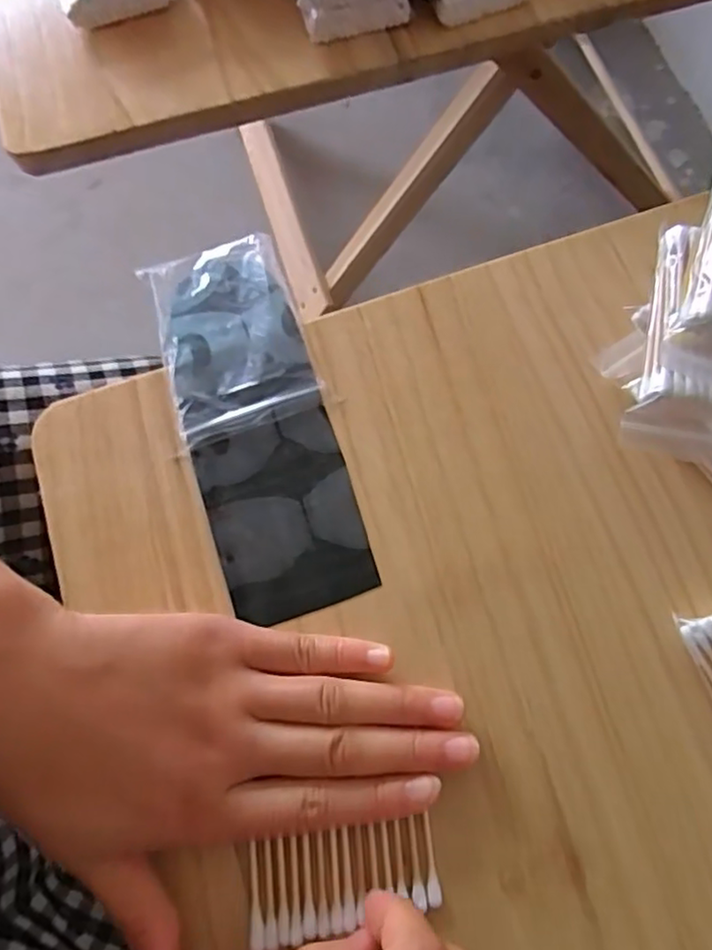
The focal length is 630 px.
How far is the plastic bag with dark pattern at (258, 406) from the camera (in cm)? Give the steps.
Opposite edges: (203, 251), (315, 611)
Real size ≈ 16.8 cm
Apparent size = √((315 - 203)² + (611 - 251)²) = 377 px
Depth = focal length · real size / apparent size = 630 · 16.8 / 377 = 28.1 cm
